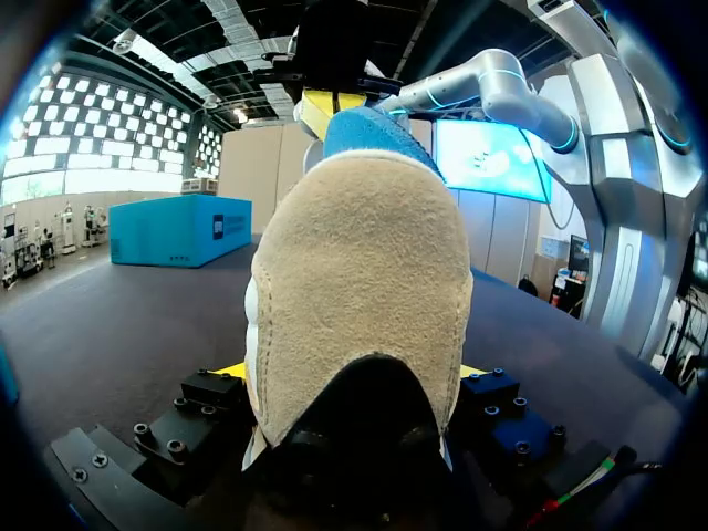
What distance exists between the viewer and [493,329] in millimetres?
228

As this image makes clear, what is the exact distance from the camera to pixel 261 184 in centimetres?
231.7

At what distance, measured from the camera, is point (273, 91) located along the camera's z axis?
12.187 feet

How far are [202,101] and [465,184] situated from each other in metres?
6.209

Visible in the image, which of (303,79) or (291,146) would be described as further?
(291,146)

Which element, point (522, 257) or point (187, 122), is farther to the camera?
point (187, 122)

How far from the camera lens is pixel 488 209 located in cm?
216.9

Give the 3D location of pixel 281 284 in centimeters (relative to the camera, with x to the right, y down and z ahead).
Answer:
(-1.6, 0.3, 5.2)

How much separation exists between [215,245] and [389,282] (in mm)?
510

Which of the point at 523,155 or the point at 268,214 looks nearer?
the point at 523,155

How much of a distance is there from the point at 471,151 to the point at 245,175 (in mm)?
2335

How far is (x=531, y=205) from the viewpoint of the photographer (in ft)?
7.002

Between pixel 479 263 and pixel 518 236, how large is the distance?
599 millimetres

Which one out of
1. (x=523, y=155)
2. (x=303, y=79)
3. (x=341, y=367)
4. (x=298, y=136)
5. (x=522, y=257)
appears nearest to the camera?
(x=341, y=367)

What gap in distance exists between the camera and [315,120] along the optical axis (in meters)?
0.116

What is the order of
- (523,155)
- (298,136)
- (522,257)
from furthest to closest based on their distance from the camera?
(298,136), (522,257), (523,155)

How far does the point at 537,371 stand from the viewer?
0.142 m

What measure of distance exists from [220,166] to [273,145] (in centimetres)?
72.4

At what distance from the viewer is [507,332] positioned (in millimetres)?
217

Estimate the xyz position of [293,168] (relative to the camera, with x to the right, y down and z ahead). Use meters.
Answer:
(-0.612, -1.076, 2.244)

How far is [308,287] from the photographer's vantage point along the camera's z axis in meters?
0.052

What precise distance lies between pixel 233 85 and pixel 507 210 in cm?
574.6

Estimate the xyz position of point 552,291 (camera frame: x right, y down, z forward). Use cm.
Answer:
(211.8, 21.6, 179.0)
